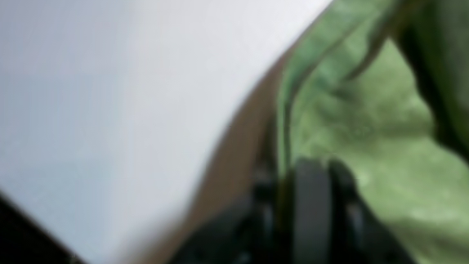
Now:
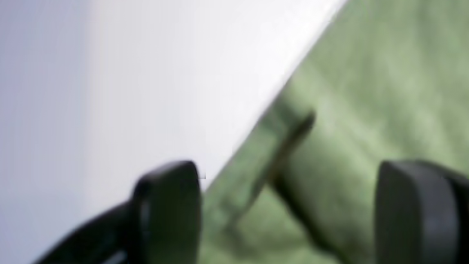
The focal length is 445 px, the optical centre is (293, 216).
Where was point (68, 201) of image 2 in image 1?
[106, 18]
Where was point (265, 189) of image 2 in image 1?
[387, 43]
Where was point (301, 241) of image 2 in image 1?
[425, 128]
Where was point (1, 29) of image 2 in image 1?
out of view
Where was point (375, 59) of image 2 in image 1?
out of view
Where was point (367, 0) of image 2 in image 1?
out of view
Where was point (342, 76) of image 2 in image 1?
out of view
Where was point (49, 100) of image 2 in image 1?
out of view
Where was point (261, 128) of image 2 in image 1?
out of view
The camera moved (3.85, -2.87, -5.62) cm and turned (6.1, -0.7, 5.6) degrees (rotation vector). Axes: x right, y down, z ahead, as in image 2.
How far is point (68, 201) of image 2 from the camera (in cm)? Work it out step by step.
Same point in image 1: (106, 18)
Lens distortion: small
With the camera's turn undone = (106, 18) rotated by (-6.1, 0.7, -5.6) degrees = (104, 91)
Shift in y = 91 - 201 = -110 px
Pixels from centre = 91 - 216 = -125 px
Depth = (focal length · move down - pixels from centre · move ahead) / shift = (445 · (-2.87) - (-125) · (-5.62)) / (-110) = (-1277.15 - 702.5) / (-110) = -1979.65 / (-110) = 18.0 cm
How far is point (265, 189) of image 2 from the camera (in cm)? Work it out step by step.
Same point in image 1: (387, 43)
Lens distortion: small
With the camera's turn undone = (387, 43) rotated by (-6.1, 0.7, -5.6) degrees = (375, 87)
Shift in x = 375 - 265 = 110 px
Pixels from centre = 375 - 293 = 82 px
Depth = (focal length · move right - pixels from centre · move ahead) / shift = (445 · 3.85 - 82 · (-5.62)) / 110 = (1713.25 - (-460.84)) / 110 = 2174.09 / 110 = 19.8 cm
